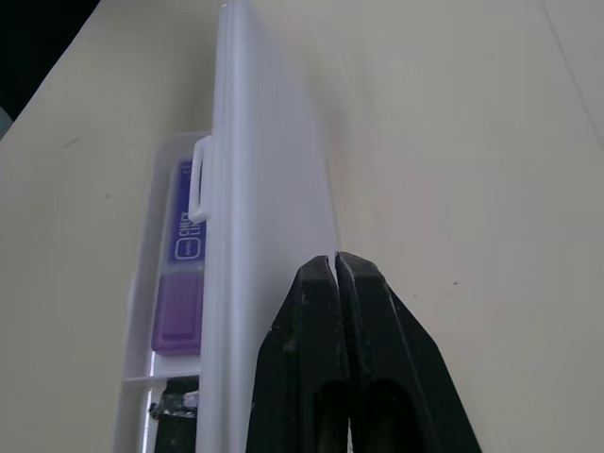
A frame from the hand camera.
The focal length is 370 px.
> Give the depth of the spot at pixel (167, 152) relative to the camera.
23.5 cm.
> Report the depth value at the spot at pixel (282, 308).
7.1 cm.
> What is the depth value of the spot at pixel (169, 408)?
15.3 cm.
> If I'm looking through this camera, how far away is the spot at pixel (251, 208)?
10.4 cm.
